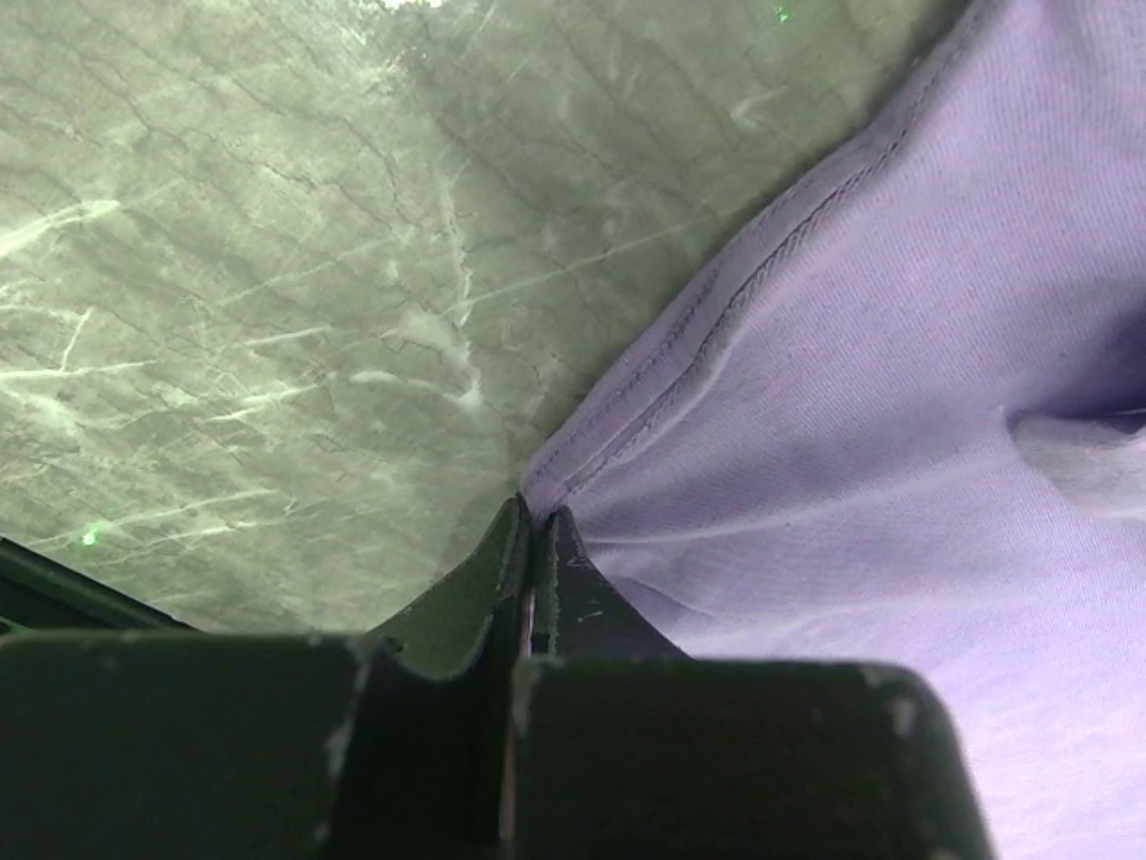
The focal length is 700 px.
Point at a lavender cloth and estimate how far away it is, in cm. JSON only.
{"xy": [829, 464], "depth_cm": 14.0}
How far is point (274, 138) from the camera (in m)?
0.102
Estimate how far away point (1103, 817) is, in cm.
27.9
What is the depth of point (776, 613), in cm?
17.5
